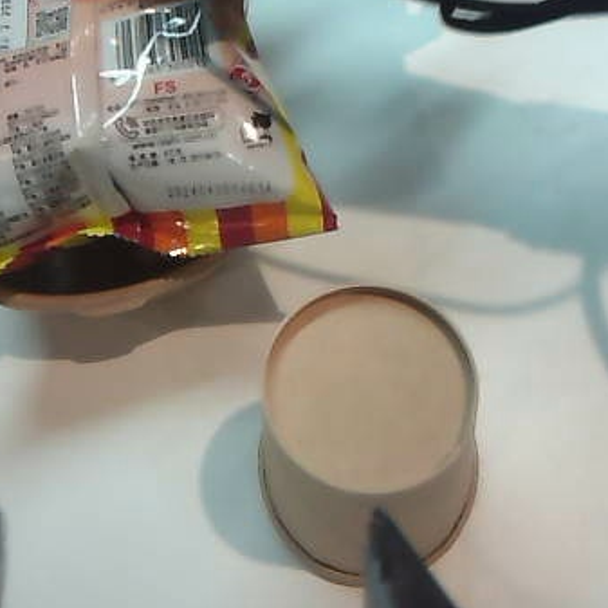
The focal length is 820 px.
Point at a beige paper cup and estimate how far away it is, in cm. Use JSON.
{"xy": [370, 379], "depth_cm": 20.5}
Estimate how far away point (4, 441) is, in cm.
30.7
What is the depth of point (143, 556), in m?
0.28
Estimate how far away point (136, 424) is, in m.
0.30
